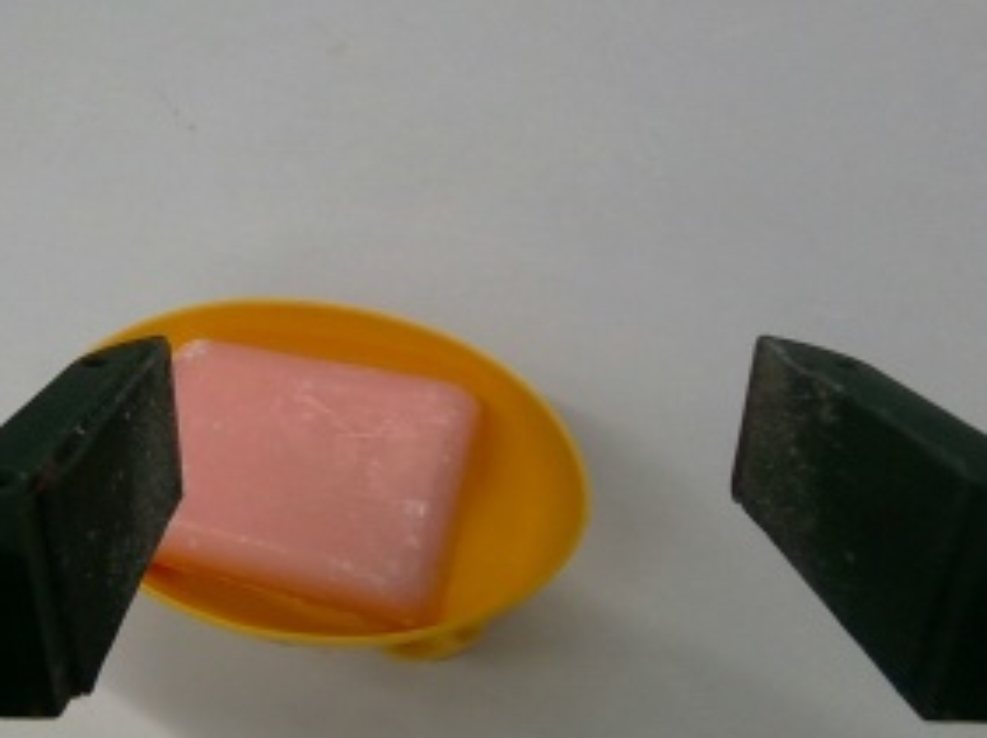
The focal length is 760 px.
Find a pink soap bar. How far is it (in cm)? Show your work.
Location: (320, 442)
Endpoints: (285, 593), (331, 363)
Apparent size = sqrt((331 - 285)^2 + (593 - 363)^2) = 235 px
Real size: about 5.2 cm
Distance from the camera = focal length * real size / apparent size = 760 * 5.2 / 235 = 16.8 cm
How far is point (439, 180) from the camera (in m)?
0.275
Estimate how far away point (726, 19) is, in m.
0.298
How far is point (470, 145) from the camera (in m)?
0.281
